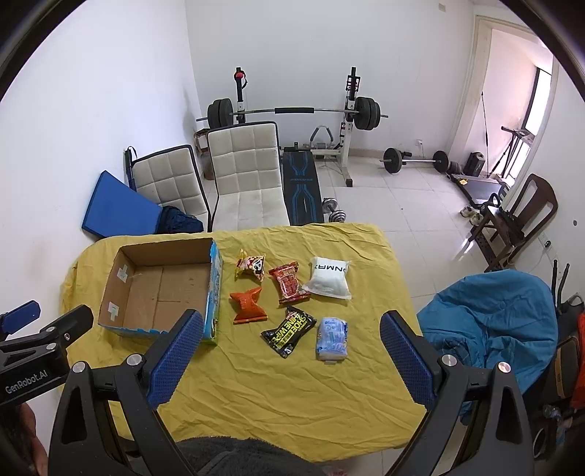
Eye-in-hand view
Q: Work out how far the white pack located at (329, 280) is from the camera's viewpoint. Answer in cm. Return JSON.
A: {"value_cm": 57.4}
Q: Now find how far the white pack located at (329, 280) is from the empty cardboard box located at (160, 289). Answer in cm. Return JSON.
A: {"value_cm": 48.1}
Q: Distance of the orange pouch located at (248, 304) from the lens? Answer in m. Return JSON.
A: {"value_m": 0.544}
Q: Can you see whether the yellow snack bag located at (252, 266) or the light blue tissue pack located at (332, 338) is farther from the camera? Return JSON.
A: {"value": "yellow snack bag"}
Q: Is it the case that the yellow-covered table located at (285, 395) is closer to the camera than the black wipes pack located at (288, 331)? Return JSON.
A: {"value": true}
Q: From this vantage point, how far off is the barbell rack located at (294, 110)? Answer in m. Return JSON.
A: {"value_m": 1.678}
